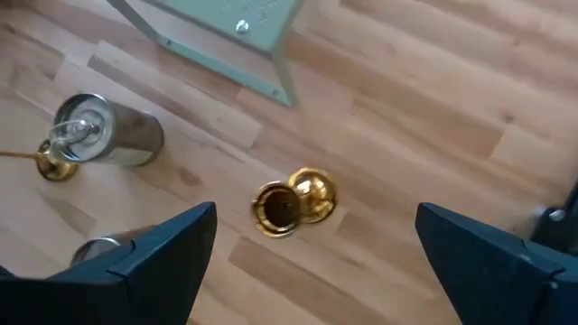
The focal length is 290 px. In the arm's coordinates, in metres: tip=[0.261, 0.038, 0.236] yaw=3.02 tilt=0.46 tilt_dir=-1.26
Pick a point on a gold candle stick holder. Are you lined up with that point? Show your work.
Gold candle stick holder: at (291, 203)
Spot straight below the gripper: (345, 188)
Offset right in the picture ≈ -0.026 m
Offset up in the picture ≈ -0.002 m
Picture right, in the arm's axes = (cos(yaw), sin(yaw)) = (cos(3.02), sin(3.02)) = (-0.993, 0.121)
Picture up, in the arm's axes = (-sin(yaw), cos(yaw)) = (-0.121, -0.993)
Move = offset right · picture right + offset up · picture up = -0.026 · (-0.993, 0.121) + (-0.002) · (-0.121, -0.993) = (0.026, -0.001) m
Target = tip + move = (0.261, 0.038) + (0.026, -0.001) = (0.287, 0.037) m
Distance to move = √(0.026² + (-0.001)²) = 0.026 m
Lined up (within 0.02 m)? 0.026 ≥ 0.02, so no
